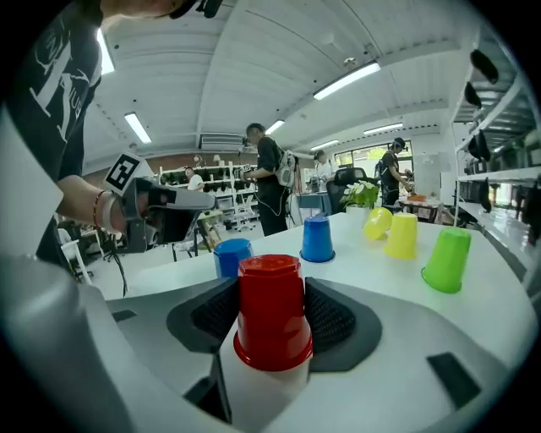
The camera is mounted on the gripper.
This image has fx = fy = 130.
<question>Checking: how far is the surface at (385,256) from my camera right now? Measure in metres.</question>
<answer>0.196</answer>
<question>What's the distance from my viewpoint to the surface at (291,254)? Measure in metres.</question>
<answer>0.274</answer>
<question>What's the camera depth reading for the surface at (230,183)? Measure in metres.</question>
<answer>3.761</answer>
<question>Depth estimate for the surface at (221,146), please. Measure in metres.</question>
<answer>3.681</answer>
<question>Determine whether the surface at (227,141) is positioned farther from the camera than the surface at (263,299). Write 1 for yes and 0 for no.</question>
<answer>1</answer>
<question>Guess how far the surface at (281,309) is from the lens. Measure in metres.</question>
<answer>0.079</answer>
